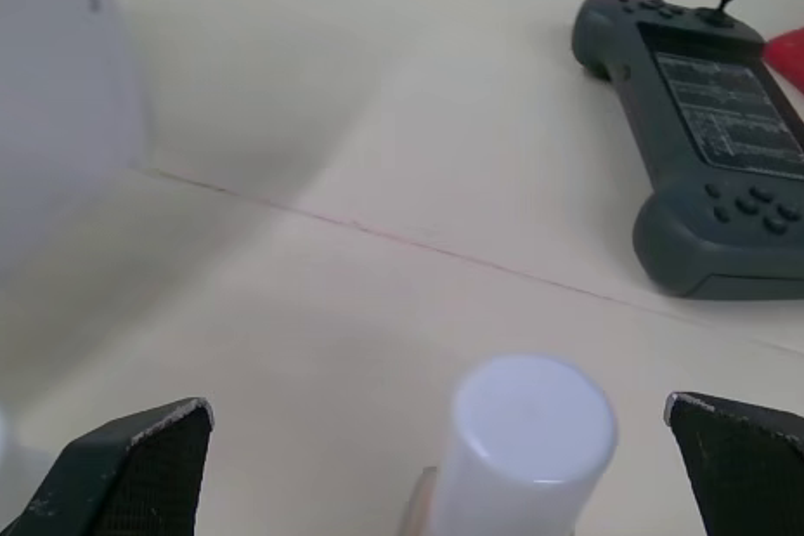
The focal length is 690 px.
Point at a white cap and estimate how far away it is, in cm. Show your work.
Position in the image: (532, 424)
Edges: (448, 448), (577, 516)
Size in pixels = √((577 - 448)² + (516 - 448)²) = 146 px
True size ≈ 2.0 cm
Distance = focal length · true size / size in pixels = 690 · 2.0 / 146 = 9.5 cm
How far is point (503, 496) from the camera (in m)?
0.093
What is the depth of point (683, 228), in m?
0.241
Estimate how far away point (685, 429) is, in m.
0.102
